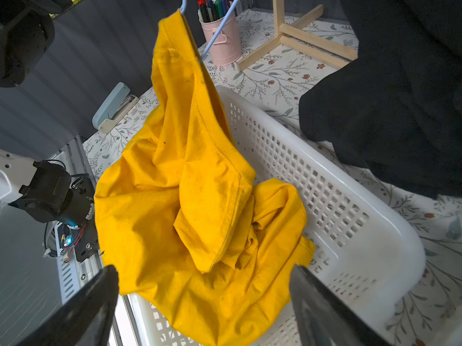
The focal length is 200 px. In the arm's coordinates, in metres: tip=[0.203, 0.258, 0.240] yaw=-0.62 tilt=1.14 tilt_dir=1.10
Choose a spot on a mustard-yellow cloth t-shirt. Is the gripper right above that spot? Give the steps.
Mustard-yellow cloth t-shirt: pixel (204, 245)
Spot straight below the gripper: (257, 307)
Offset right in the picture ≈ -0.054 m
Offset up in the picture ≈ 0.060 m
Picture right, in the arm's axes = (cos(yaw), sin(yaw)) = (cos(-0.62), sin(-0.62)) = (0.814, -0.581)
Picture up, in the arm's axes = (-sin(yaw), cos(yaw)) = (0.581, 0.814)
Move = offset right · picture right + offset up · picture up = -0.054 · (0.814, -0.581) + 0.060 · (0.581, 0.814) = (-0.009, 0.080) m
Goal = tip + move = (0.203, 0.258) + (-0.009, 0.080) = (0.194, 0.338) m
Distance to move = √((-0.009)² + 0.080²) = 0.081 m
Lined up (within 0.02 m)? 0.081 ≥ 0.02, so no
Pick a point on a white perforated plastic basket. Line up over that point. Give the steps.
White perforated plastic basket: pixel (368, 256)
Spot straight below the gripper: (257, 307)
Offset right in the picture ≈ 0.121 m
Offset up in the picture ≈ 0.039 m
Picture right, in the arm's axes = (cos(yaw), sin(yaw)) = (cos(-0.62), sin(-0.62)) = (0.814, -0.581)
Picture up, in the arm's axes = (-sin(yaw), cos(yaw)) = (0.581, 0.814)
Move = offset right · picture right + offset up · picture up = 0.121 · (0.814, -0.581) + 0.039 · (0.581, 0.814) = (0.121, -0.039) m
Goal = tip + move = (0.203, 0.258) + (0.121, -0.039) = (0.324, 0.219) m
Distance to move = √(0.121² + (-0.039)²) = 0.127 m
Lined up before the move (within 0.02 m)? 0.127 ≥ 0.02, so no
